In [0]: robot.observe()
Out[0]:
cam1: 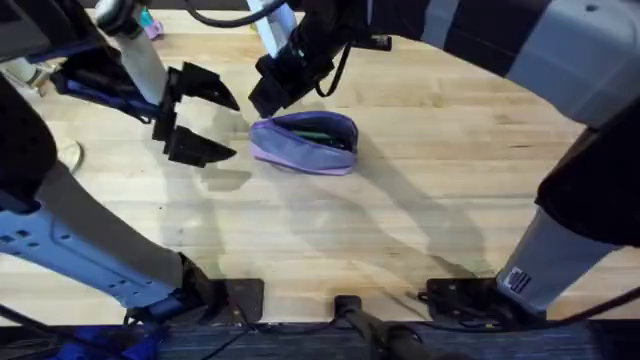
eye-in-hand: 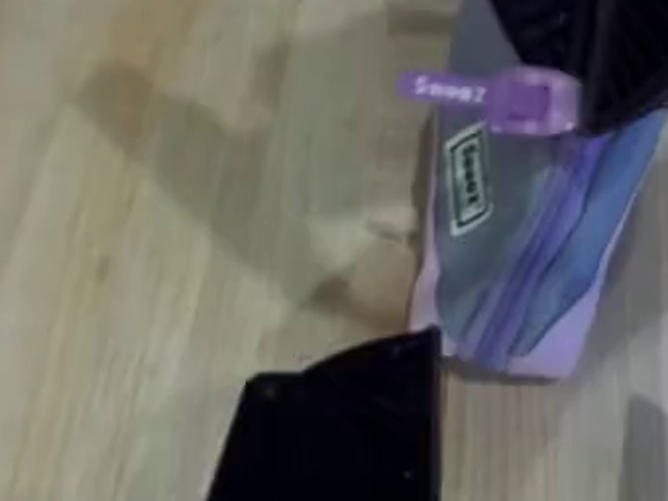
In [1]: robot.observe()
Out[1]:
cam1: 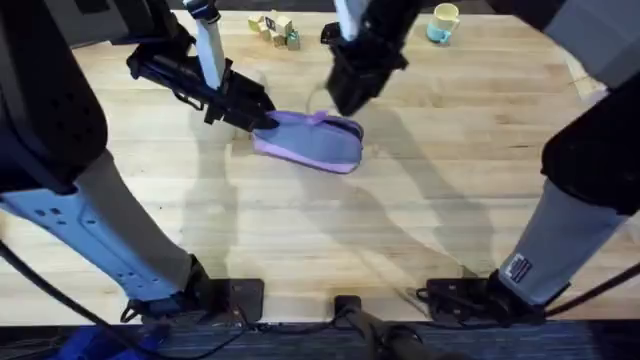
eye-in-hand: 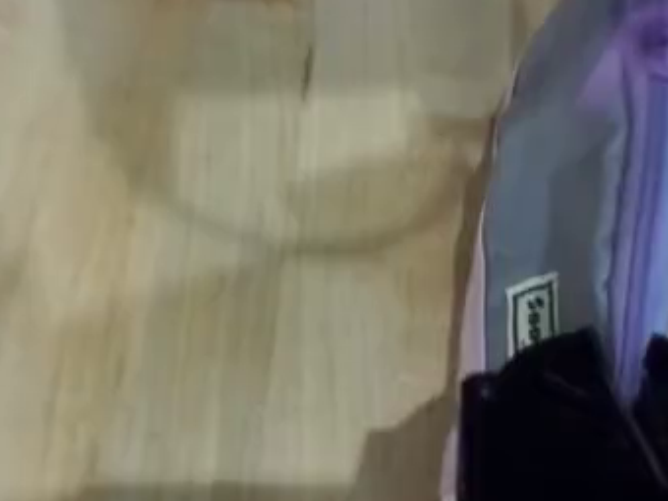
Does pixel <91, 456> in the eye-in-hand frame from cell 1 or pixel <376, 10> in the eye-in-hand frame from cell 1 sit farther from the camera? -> pixel <376, 10> in the eye-in-hand frame from cell 1
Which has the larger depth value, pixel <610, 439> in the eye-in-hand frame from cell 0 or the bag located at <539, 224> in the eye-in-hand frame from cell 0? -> pixel <610, 439> in the eye-in-hand frame from cell 0
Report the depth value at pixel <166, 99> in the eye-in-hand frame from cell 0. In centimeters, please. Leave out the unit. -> 34.5
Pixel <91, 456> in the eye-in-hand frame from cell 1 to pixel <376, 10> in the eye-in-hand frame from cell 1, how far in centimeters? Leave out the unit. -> 22.1
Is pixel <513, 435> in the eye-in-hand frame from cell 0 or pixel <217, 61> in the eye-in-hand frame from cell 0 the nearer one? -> pixel <513, 435> in the eye-in-hand frame from cell 0
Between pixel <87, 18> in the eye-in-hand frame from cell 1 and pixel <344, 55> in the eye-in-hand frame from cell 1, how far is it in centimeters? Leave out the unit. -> 10.6
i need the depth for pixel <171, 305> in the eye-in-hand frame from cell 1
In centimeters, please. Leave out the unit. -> 27.5
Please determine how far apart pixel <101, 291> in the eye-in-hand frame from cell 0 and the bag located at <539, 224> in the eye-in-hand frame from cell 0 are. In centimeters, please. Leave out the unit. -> 18.1
